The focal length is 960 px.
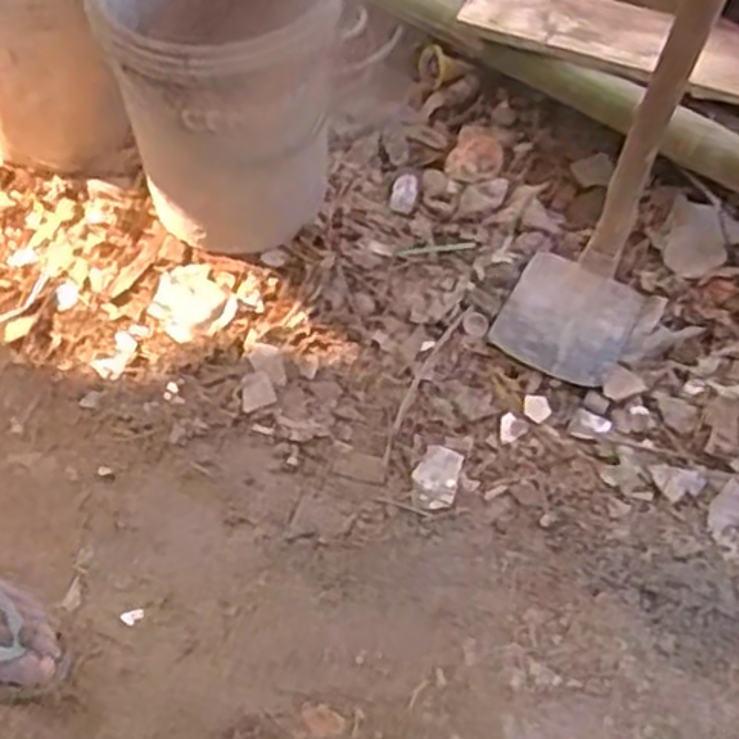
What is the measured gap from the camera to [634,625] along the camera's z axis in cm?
110.9

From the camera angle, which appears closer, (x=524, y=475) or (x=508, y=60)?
(x=524, y=475)

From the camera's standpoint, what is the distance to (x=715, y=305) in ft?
4.455

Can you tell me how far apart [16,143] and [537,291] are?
0.769m

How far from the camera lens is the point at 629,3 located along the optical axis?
1543 mm

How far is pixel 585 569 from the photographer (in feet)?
3.786

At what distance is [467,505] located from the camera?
3.932 feet

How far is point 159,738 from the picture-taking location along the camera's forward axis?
996mm

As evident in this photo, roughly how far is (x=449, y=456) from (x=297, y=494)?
0.656 ft

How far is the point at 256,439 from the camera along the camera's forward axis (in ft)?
4.059

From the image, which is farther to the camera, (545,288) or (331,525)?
(545,288)

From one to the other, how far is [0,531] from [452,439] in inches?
22.26

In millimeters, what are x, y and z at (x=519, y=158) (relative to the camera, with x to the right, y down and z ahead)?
(239, -335, 1543)

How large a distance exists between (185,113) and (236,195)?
193 mm

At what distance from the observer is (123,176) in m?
1.489

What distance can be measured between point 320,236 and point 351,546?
471mm

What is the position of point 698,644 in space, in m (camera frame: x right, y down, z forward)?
(0.375, 0.314, 1.096)

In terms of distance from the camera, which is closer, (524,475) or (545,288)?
(524,475)

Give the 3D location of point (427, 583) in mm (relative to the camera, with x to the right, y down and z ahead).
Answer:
(69, 254, 1136)

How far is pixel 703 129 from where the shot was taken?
1370mm

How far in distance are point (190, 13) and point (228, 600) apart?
2.585ft
